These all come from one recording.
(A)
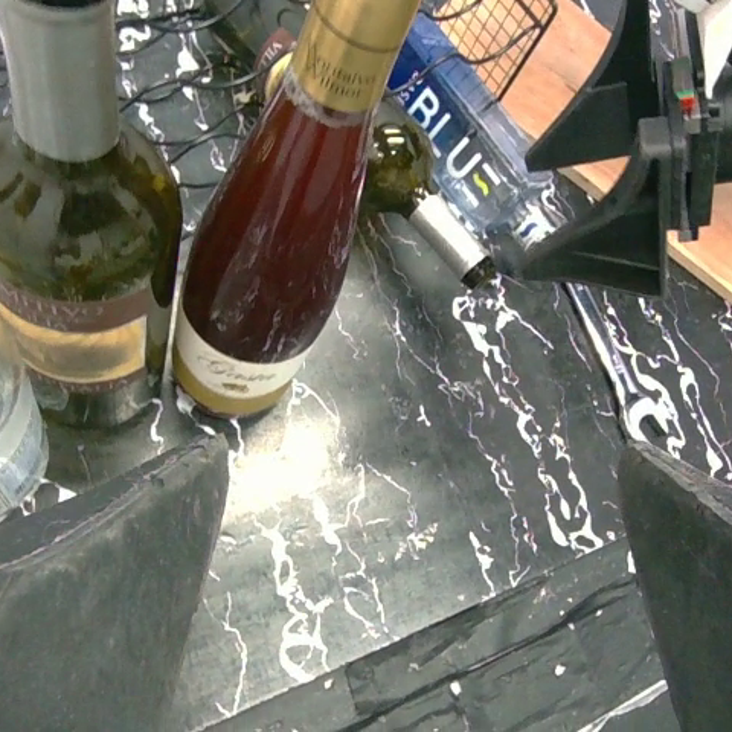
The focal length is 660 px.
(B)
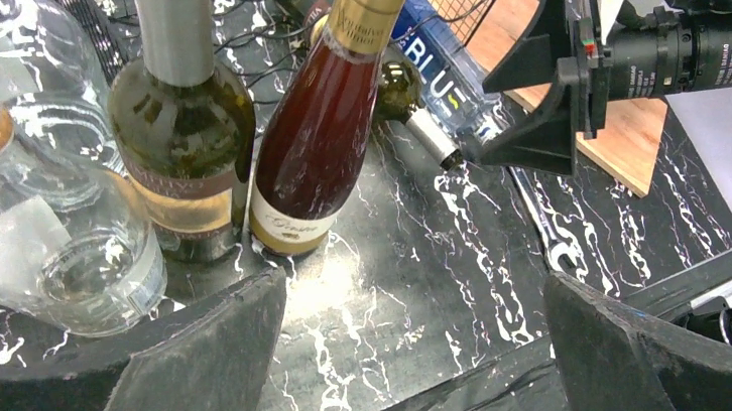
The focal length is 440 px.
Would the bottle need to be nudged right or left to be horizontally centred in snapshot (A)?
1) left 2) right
2
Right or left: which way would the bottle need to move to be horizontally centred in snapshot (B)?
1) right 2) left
1
